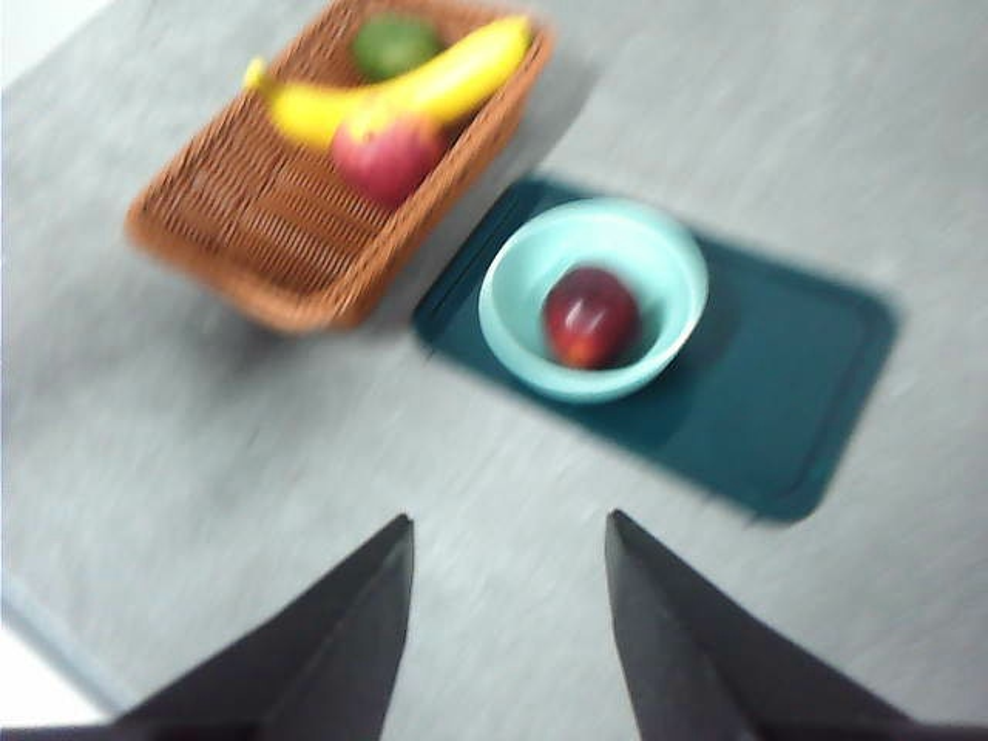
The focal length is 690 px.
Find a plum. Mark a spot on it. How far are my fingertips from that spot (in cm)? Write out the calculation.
Where the fingertips would meet: at (511, 535), depth: about 12.3 cm
Plum: at (592, 317), depth: about 37.6 cm
Forward = object depth - fingertip depth = 37.6 - 12.3 = 25.3 cm
Right of the fingertips: about 4.5 cm
Down from the fingertips: about -5.7 cm
Straight-line distance = sqrt(forward^2 + right^2 + down^2) = sqrt(25.3^2 + 4.5^2 + (-5.7)^2) = 26.3 cm
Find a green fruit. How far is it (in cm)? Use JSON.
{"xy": [399, 45], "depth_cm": 52.5}
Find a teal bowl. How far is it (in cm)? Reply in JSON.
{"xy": [664, 264], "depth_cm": 40.5}
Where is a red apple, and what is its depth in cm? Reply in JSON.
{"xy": [386, 152], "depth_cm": 44.9}
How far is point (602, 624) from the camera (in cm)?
35.6
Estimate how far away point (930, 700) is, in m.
0.317
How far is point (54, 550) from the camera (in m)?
0.429
